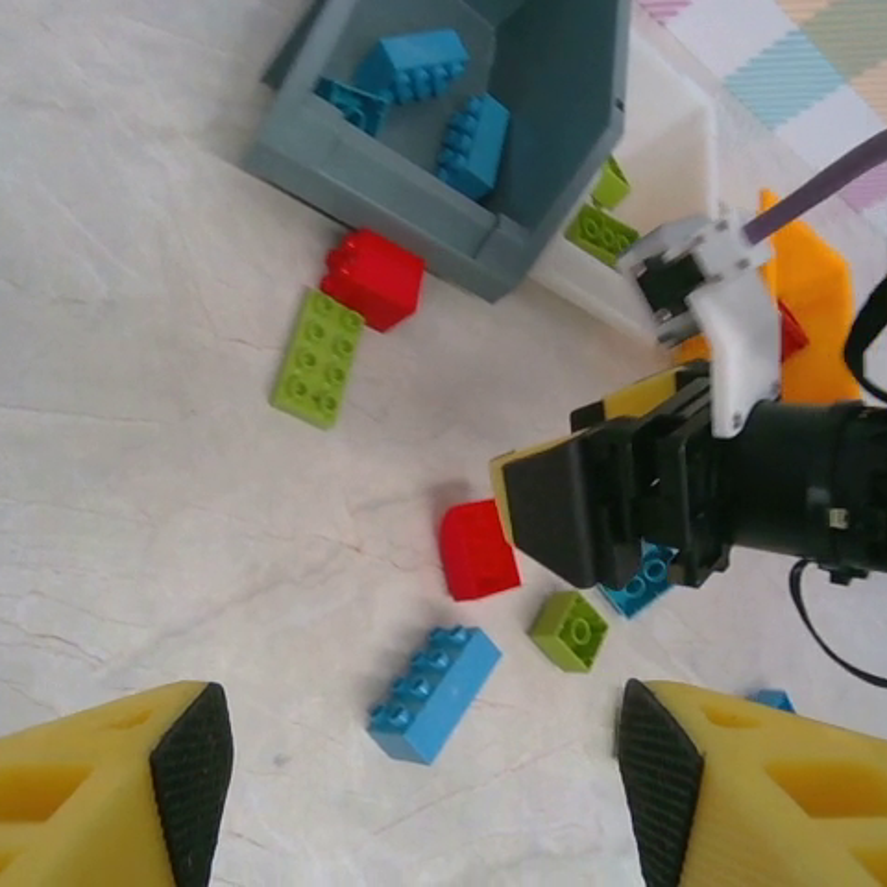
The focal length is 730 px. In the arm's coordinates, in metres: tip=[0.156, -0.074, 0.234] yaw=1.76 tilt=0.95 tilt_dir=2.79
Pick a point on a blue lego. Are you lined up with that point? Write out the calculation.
Blue lego: at (431, 693)
Where the gripper would land if it went straight down: (63, 697)
Error right in the image ≈ 0.144 m
Error up in the image ≈ 0.000 m
Image right, in the arm's axes = (cos(yaw), sin(yaw)) = (cos(1.76), sin(1.76)) = (-0.188, 0.982)
Image up, in the arm's axes = (-sin(yaw), cos(yaw)) = (-0.982, -0.188)
Move = error right × image right + error up × image up = 0.144 × (-0.188, 0.982) + 0.000 × (-0.982, -0.188) = (-0.027, 0.141) m
Goal = tip + move = (0.156, -0.074) + (-0.027, 0.141) = (0.129, 0.067) m
Distance to move = √((-0.027)² + 0.141²) = 0.144 m
Lined up (within 0.02 m)? 0.144 ≥ 0.02, so no
